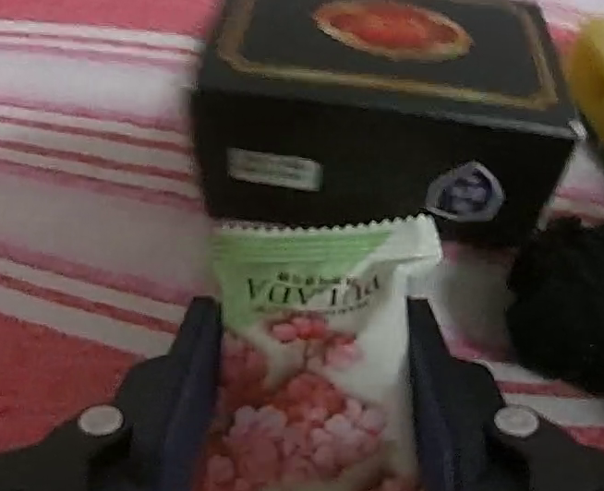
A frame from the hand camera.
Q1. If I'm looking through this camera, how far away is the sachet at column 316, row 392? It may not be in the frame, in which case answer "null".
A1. 0.108 meters

